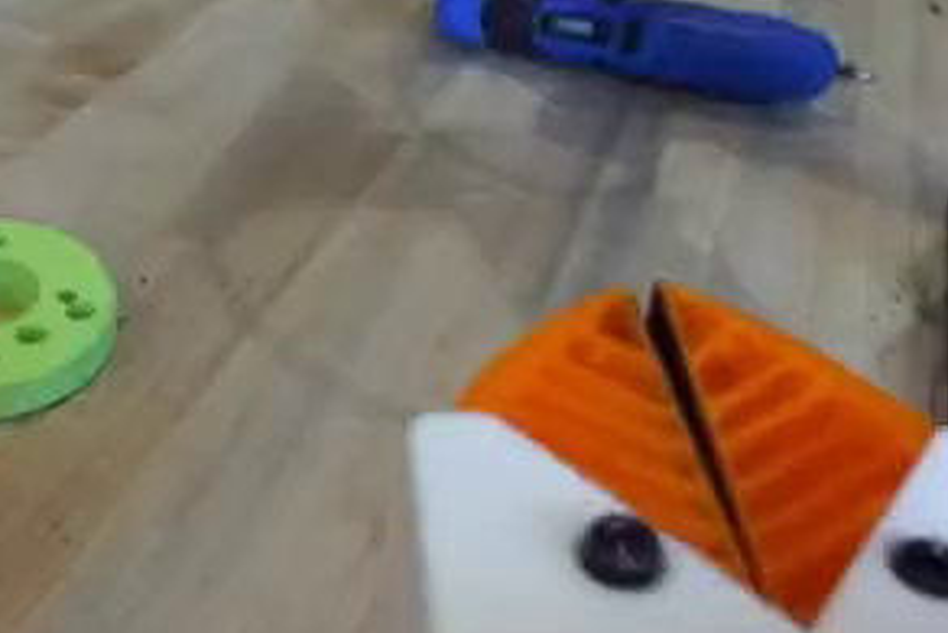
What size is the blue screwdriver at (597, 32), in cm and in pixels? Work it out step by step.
Actual size ≈ 24.7 cm
Edges: (435, 6), (868, 78)
Size in the image = √((868 − 435)² + (78 − 6)²) = 439 px
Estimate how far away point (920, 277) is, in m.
0.507
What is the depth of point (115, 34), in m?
0.599
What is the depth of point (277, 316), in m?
0.436
